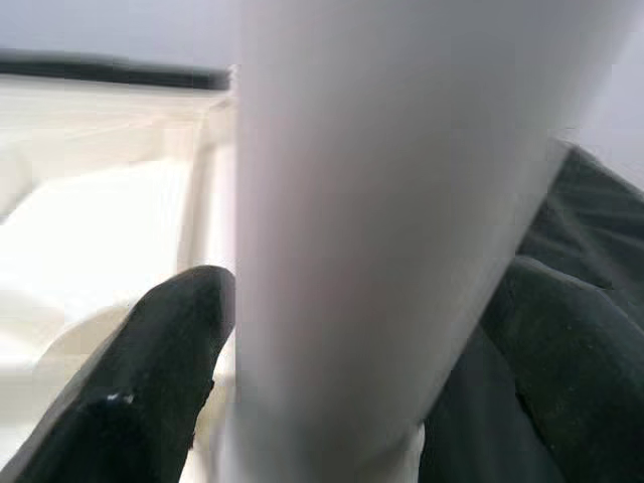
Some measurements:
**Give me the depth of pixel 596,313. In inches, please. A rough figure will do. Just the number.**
3

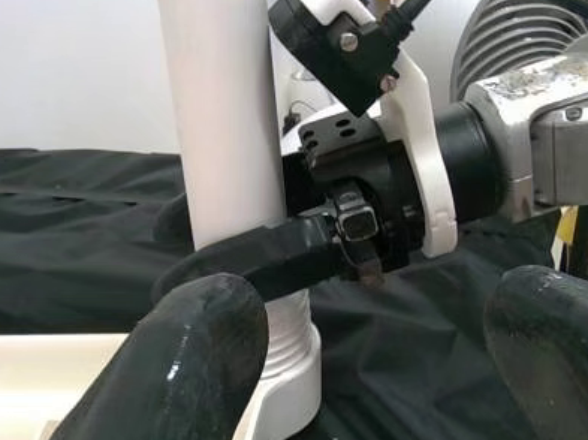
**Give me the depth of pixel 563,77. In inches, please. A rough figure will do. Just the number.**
10

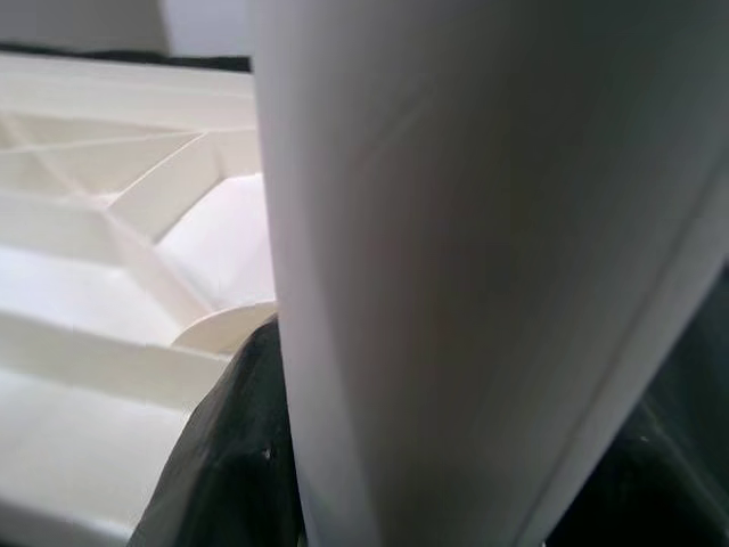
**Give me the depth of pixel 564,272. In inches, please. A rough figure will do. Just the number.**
2

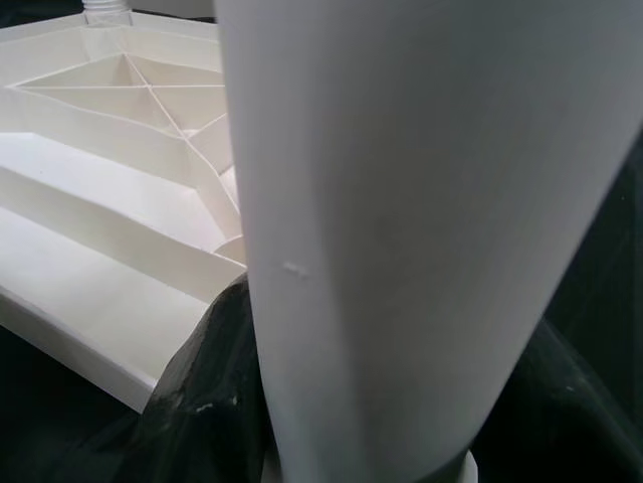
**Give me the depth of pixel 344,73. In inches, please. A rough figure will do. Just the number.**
2

